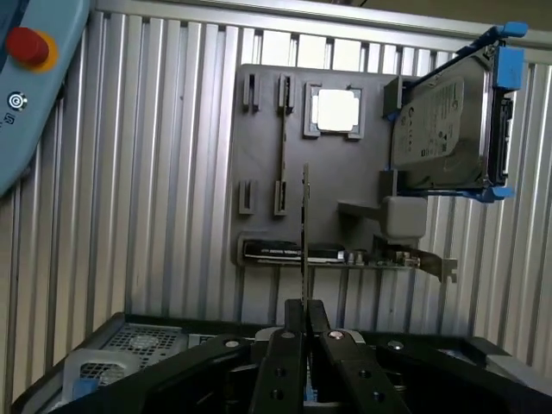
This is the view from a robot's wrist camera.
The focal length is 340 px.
Need the closer of the surface at column 420, row 158 and the processor @ column 336, row 111 to the camera.
The surface at column 420, row 158

closer one? the surface at column 398, row 60 / the surface at column 411, row 262
The surface at column 411, row 262

depth from camera for the hard drive @ column 444, row 129
Roughly is fine.
0.27 m

How far into the scene is the surface at column 186, row 197, counting from the camera? Roughly is fine.
0.37 m

